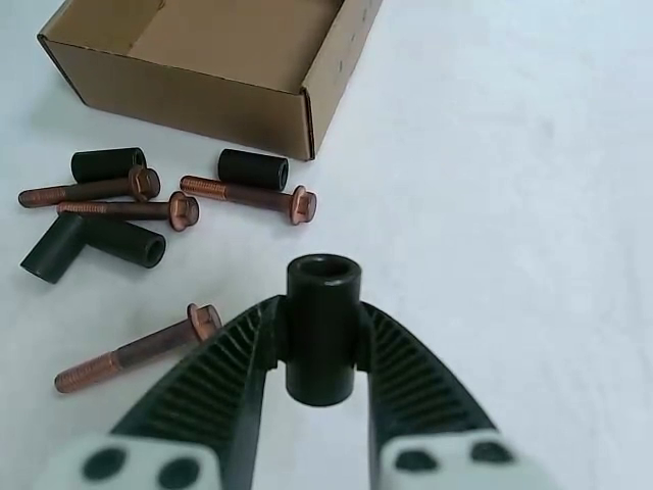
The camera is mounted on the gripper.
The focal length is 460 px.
How broad is the upright black sleeve, in centimetres? Number only.

2.0

How long is the upright black sleeve, measured along its longest visible side, in centimetres? Number only.

4.6

i need the depth for the upright black sleeve
Use centimetres. Number only.

12.8

